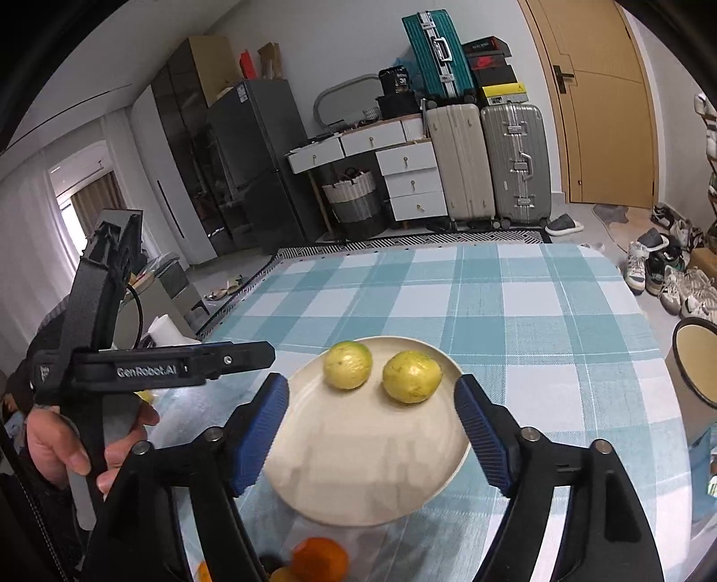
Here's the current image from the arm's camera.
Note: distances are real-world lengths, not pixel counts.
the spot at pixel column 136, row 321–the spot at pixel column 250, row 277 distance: 1.101 m
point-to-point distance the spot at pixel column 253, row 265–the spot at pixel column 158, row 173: 1.790 m
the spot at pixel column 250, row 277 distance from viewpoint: 1.927 m
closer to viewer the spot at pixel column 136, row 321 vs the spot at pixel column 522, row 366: the spot at pixel column 522, row 366
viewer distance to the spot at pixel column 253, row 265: 2.131 m
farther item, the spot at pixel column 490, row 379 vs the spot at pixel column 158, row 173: the spot at pixel column 158, row 173
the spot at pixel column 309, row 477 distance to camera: 0.204 m
